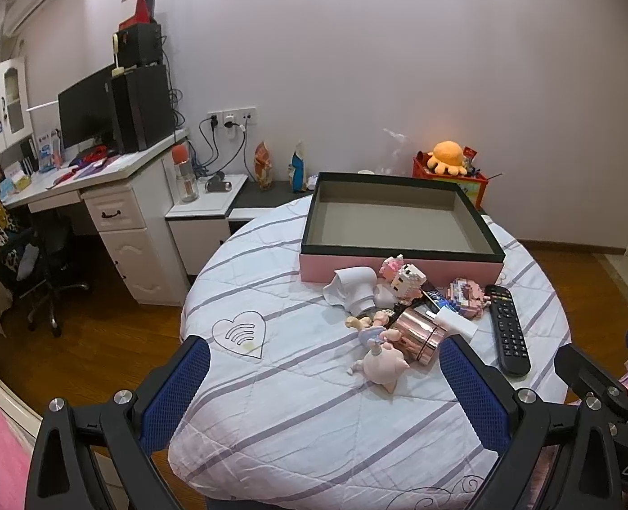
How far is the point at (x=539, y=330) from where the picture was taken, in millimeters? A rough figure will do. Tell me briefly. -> Looks like 272 mm.
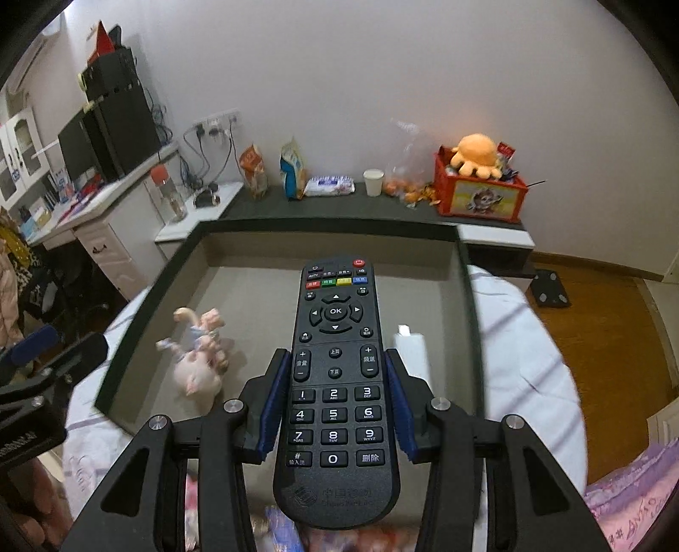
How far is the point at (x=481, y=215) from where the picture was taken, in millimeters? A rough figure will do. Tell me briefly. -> Looks like 811 mm.
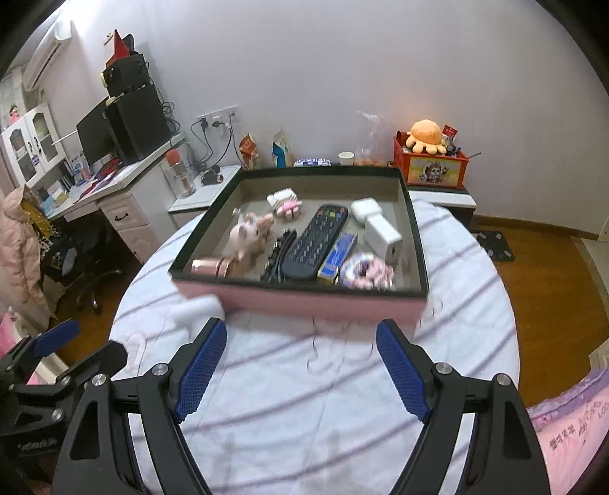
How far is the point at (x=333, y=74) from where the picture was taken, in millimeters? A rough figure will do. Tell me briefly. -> Looks like 811 mm.
